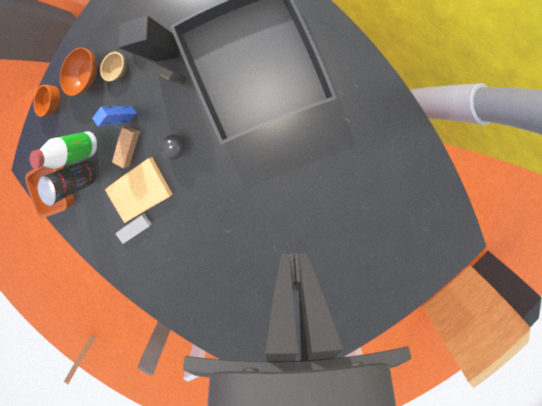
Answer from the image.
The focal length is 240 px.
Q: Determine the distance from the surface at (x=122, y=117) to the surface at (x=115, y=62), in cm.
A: 13 cm
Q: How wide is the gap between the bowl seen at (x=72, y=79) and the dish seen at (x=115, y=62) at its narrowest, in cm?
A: 1 cm
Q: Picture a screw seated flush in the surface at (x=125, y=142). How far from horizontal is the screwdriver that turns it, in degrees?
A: 90 deg
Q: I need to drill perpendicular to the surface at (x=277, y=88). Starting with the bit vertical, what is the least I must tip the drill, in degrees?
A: 0 deg
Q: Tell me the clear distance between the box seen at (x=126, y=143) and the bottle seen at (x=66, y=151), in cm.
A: 6 cm
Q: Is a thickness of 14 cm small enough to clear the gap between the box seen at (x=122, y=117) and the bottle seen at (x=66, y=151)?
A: nope
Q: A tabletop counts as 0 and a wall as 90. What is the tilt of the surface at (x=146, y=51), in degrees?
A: 90 deg
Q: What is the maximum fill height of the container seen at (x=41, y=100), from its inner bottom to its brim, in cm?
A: 3 cm
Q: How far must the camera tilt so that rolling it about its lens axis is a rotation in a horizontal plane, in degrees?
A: 20 deg
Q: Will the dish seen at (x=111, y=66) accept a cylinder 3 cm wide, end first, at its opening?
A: yep
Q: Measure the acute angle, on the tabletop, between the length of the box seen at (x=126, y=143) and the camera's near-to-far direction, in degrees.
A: 26 deg
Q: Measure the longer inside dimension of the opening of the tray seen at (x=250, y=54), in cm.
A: 21 cm
